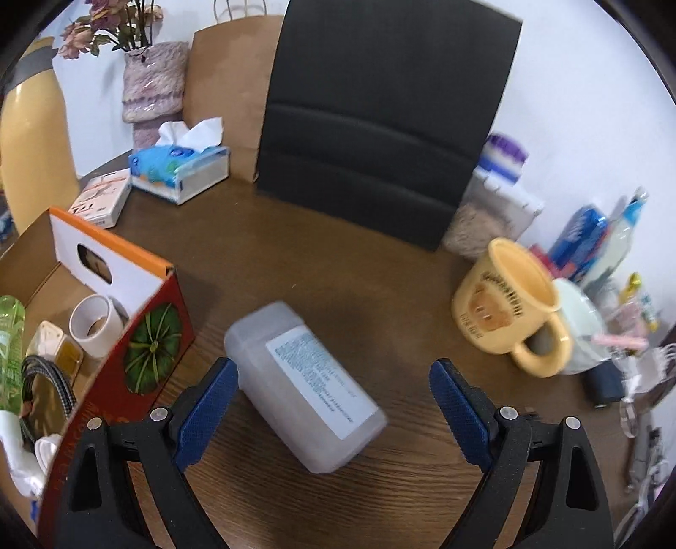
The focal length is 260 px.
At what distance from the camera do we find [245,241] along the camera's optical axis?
0.254m

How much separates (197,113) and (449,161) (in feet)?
1.245

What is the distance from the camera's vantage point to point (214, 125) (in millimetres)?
294

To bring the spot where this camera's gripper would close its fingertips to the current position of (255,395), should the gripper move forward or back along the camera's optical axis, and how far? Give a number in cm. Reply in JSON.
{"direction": "back", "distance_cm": 1.9}

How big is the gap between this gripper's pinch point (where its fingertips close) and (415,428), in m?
0.089

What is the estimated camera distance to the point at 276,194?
0.316 meters

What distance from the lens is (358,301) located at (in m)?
0.228

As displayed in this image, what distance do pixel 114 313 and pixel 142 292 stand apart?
1.69 inches

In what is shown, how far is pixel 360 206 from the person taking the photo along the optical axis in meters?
0.297

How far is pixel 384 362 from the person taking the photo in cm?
19.1

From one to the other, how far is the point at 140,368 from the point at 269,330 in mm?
80

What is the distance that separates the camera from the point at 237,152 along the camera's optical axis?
1.046 ft

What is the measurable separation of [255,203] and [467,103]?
0.273 meters

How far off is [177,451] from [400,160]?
0.294 m

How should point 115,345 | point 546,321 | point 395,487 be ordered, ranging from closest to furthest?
point 115,345
point 395,487
point 546,321

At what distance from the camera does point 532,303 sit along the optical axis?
0.540 feet

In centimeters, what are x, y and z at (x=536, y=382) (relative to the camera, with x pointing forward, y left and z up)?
(19.9, -21.4, -10.1)

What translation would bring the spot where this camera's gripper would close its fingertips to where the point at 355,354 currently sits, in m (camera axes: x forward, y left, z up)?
(0.063, -0.016, -0.015)

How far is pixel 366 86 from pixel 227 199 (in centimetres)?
21.6

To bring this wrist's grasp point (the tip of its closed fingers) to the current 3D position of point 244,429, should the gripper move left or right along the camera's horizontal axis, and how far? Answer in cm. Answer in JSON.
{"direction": "left", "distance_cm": 5.6}

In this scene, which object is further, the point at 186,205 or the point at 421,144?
the point at 186,205

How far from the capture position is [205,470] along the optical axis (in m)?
0.112

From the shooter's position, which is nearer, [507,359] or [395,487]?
[395,487]

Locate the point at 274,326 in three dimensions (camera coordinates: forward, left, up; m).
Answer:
(0.121, 0.028, -0.019)

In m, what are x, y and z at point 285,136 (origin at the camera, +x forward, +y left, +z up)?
(0.264, 0.056, 0.176)

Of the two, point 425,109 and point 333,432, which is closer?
point 333,432

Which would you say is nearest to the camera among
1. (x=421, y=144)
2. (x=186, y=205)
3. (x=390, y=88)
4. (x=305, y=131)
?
(x=390, y=88)
